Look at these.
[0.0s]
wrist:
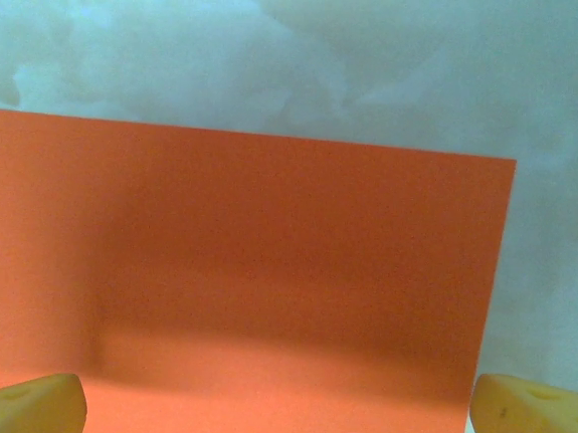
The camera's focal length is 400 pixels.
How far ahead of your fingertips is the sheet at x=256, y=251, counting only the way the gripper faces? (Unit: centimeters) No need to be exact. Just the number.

2

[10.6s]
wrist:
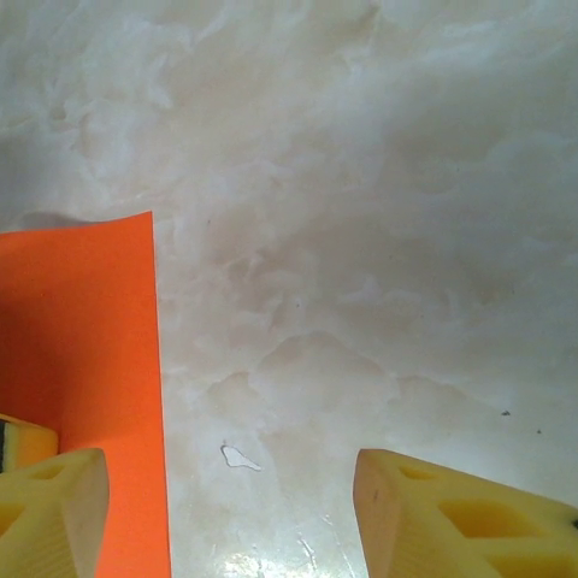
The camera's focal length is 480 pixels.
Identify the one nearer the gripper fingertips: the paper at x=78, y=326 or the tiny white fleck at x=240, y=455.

tiny white fleck

